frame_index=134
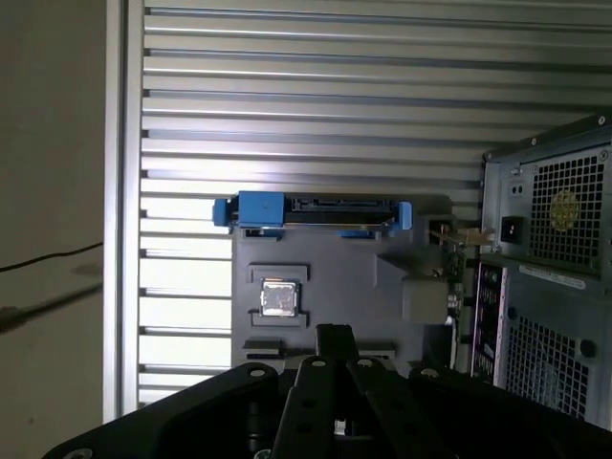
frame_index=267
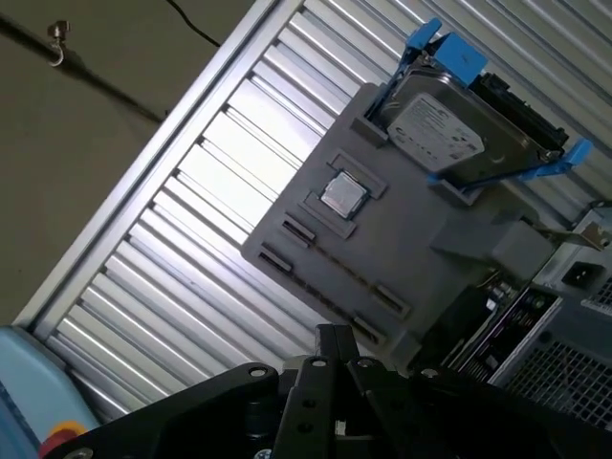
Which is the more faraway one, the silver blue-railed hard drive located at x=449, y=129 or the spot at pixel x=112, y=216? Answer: The spot at pixel x=112, y=216.
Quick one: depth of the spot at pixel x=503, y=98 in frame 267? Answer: About 21.0 centimeters.
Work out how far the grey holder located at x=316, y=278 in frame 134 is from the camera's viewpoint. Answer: About 37.1 centimeters.
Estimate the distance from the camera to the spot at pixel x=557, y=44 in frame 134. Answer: About 36.9 centimeters.
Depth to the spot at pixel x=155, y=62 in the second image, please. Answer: About 106.7 centimeters.
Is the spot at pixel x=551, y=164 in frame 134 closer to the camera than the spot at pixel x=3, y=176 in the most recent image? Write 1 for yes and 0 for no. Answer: 1
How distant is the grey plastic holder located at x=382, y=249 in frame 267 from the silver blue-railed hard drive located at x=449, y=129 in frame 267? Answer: About 13.7 centimeters.
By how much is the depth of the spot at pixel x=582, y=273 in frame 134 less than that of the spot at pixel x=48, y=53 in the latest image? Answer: 81.8 centimeters.
